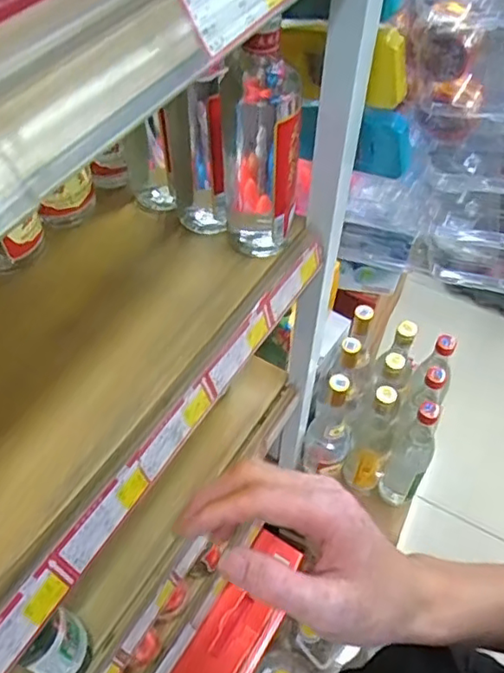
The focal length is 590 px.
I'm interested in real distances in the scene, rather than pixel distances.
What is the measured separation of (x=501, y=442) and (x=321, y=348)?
106.8 centimetres

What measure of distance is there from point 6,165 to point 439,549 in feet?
5.609

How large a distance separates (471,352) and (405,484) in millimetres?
980

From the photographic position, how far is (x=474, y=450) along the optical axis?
6.095ft

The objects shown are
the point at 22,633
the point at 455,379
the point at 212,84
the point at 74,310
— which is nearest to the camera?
the point at 22,633

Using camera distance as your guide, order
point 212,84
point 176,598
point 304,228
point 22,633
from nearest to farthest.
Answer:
point 22,633, point 212,84, point 304,228, point 176,598

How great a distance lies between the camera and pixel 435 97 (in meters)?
0.503

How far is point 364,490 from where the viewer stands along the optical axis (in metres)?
1.075

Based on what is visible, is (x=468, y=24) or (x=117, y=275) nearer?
(x=468, y=24)

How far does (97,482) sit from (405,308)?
4.923ft

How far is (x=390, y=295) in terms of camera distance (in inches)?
42.53

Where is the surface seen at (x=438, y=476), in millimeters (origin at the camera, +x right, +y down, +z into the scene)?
(576, 433, 1830)

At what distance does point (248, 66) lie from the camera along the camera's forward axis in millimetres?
441

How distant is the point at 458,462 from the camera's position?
1851mm

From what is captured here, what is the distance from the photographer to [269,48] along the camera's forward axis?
0.420m

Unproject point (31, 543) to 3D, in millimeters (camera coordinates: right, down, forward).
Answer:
(-149, 140, 403)

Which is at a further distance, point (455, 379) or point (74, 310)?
point (455, 379)

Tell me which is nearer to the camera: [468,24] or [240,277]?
[468,24]

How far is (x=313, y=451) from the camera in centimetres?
105.7

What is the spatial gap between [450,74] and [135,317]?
333mm

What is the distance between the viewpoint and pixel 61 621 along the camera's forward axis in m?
0.531

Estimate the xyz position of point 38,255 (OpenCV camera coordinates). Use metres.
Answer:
(-0.208, -0.079, 0.574)

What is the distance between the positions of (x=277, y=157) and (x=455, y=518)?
1485 mm
